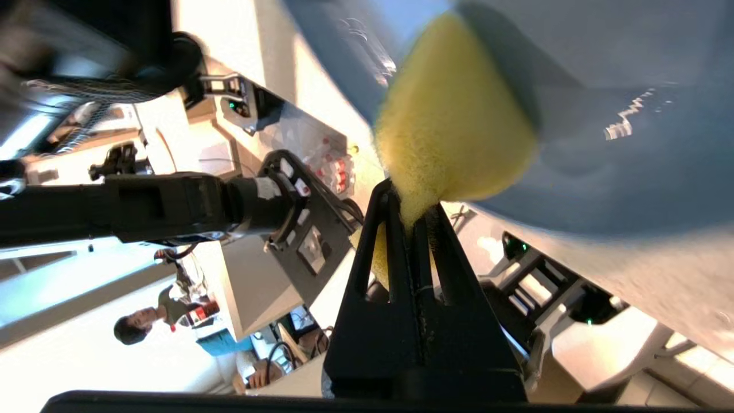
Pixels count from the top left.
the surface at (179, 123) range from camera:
0.987m.
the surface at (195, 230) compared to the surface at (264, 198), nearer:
The surface at (195, 230).
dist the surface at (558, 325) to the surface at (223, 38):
1.090m.
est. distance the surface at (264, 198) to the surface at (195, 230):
0.108m.
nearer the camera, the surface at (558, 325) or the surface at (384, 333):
The surface at (384, 333).
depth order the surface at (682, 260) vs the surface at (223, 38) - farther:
The surface at (223, 38).
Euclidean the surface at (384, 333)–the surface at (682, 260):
0.199m.
